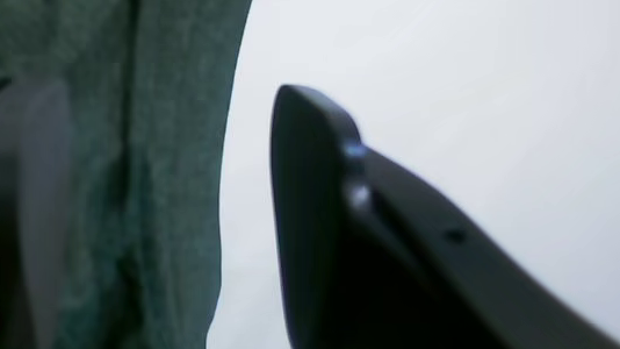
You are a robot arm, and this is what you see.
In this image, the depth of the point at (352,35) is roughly 0.210m.
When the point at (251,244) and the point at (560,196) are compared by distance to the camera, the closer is the point at (251,244).
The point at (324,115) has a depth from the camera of 0.094m.
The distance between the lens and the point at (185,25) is 0.170m.
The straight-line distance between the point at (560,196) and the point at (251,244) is 0.139m.
